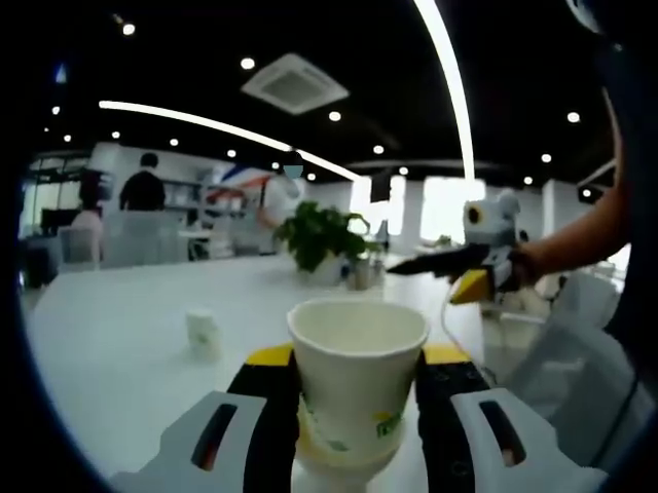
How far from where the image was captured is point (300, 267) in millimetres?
804

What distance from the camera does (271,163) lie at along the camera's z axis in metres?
5.761

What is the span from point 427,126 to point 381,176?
193.6cm

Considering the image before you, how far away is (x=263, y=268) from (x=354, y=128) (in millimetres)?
3612

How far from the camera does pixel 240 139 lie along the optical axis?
14.451ft

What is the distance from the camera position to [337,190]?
6.495m

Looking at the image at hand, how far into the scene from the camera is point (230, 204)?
4772mm

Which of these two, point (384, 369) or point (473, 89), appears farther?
point (473, 89)

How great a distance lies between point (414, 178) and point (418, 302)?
547.3 centimetres

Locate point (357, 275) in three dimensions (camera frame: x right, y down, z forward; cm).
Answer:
(2.0, 8.3, 78.8)

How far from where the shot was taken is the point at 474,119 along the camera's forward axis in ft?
8.379

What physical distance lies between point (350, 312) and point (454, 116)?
3.674m

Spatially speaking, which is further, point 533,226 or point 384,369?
point 533,226

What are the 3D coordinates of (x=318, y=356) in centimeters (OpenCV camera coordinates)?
(-1.3, 3.9, 7.6)

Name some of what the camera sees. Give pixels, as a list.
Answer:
- table (113,349)

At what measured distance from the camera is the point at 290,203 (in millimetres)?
1543

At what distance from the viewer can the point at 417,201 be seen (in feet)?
17.950

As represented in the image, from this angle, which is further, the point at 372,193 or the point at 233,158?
the point at 233,158
